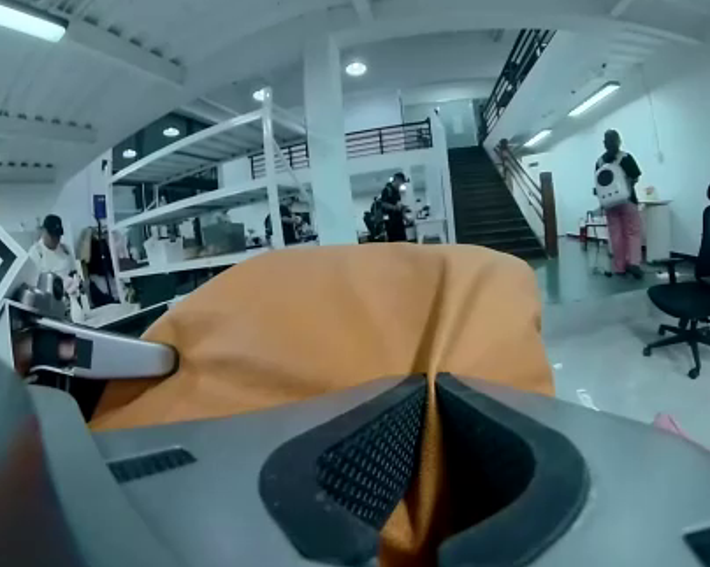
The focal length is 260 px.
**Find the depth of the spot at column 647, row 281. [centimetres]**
145.8 centimetres.

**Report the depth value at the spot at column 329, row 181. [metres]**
Approximately 1.893 metres.

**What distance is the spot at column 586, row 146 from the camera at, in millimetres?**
About 2948 millimetres from the camera.

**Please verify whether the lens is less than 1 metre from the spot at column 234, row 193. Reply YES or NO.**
NO.

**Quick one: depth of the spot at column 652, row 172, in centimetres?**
It's roughly 170.5 centimetres from the lens.

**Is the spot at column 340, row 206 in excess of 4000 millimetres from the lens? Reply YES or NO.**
NO.

